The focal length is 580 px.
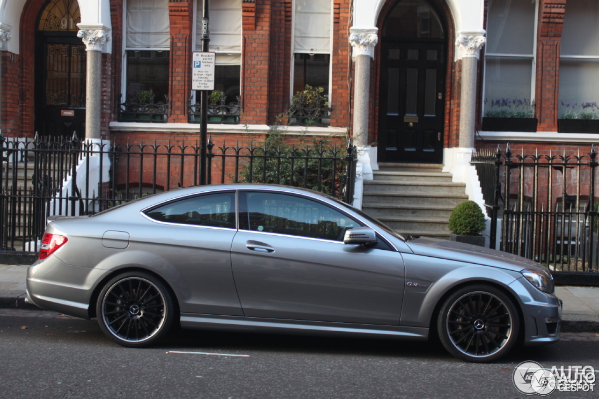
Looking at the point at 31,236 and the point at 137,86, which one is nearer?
the point at 31,236

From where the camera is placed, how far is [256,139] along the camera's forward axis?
12.2 meters

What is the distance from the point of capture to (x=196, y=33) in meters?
12.9

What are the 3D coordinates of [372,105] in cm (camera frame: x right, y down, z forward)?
(154, -198, 1224)

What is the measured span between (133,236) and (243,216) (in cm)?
101

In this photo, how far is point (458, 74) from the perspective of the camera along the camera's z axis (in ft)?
39.2

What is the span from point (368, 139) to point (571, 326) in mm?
6368

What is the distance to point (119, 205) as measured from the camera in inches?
222

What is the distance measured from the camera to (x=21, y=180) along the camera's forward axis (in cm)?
1142

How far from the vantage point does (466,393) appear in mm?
4355

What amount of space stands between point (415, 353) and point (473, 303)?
0.76 metres

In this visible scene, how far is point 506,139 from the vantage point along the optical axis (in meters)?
12.2

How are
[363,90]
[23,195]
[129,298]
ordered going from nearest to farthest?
[129,298]
[23,195]
[363,90]

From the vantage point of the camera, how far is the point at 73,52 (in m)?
13.3

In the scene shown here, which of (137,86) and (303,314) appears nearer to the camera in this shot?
(303,314)

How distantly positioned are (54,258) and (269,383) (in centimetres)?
237

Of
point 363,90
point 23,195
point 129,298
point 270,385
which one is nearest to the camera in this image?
point 270,385

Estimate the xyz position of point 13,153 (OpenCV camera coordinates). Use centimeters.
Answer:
(-432, -70, 884)

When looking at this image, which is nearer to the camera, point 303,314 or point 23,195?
point 303,314

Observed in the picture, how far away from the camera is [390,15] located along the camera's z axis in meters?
12.6

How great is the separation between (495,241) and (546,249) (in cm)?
73

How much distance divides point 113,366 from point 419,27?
33.5 ft

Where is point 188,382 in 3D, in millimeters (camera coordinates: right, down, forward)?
(-844, 1390, 4434)
